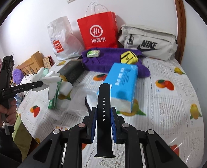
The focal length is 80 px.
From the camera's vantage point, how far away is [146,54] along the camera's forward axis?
0.406m

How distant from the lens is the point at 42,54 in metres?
0.823

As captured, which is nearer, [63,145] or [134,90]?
[63,145]

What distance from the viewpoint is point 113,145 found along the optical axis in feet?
0.498

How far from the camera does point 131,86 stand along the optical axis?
0.201m

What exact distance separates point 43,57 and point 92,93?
1.018 meters

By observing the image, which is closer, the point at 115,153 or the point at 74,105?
the point at 115,153

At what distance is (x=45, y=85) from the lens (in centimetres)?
22.3

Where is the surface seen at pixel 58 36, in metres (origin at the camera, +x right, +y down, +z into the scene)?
(-0.297, -0.321, 0.434)

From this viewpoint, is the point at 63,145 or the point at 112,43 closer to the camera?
the point at 63,145

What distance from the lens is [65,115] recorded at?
0.232m

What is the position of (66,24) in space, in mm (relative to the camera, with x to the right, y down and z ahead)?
(-242, -400, 404)

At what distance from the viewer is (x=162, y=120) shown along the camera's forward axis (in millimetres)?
164

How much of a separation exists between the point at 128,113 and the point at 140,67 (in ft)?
0.597

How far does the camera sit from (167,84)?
24.9 centimetres

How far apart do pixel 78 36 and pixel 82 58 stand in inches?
11.02

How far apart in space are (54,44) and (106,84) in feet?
1.865
